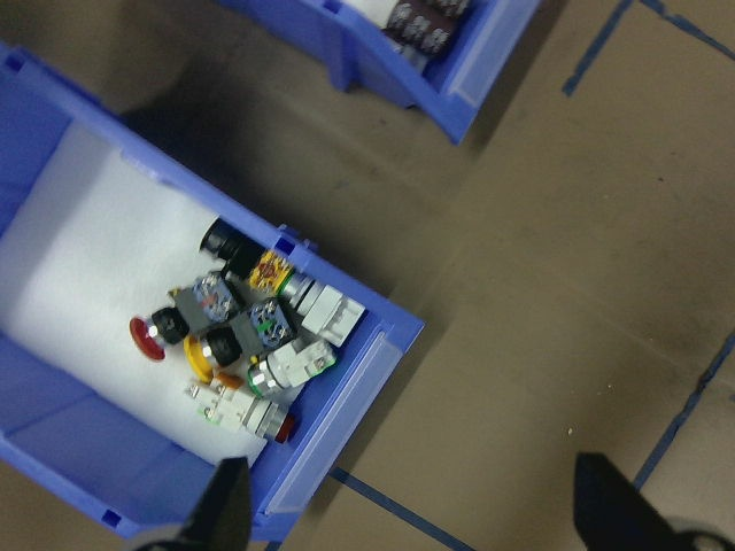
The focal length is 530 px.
[request] Please tell me the depth of point column 44, row 196 as seen from the camera.
[reply] About 42.8 centimetres
[request] what's the real distance point column 44, row 196 to point column 250, row 402
[reply] About 23.7 centimetres
[request] So how far is point column 598, row 119 from point column 222, row 265?
[reply] About 33.7 centimetres
[request] Looking at this photo, what's the depth of point column 222, row 265?
[reply] About 43.2 centimetres
[request] Could you estimate how far point column 598, row 119 is from the camera?
[reply] About 44.8 centimetres
[request] How far apart are point column 657, row 28 and point column 645, row 146 in real space, point to point?
[reply] About 9.9 centimetres
[request] How far off is point column 657, row 28 from whoever took this picture?
[reply] About 44.5 centimetres
